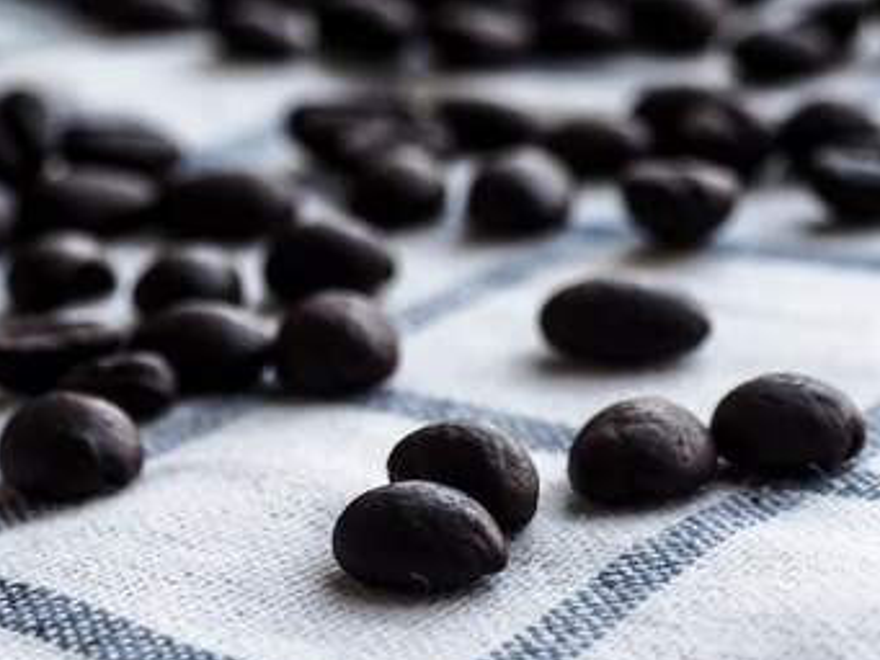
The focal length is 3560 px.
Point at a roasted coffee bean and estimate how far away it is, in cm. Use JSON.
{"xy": [419, 540], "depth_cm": 22.5}
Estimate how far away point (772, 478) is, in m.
0.241
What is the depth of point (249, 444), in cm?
25.2
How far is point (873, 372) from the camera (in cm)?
26.0
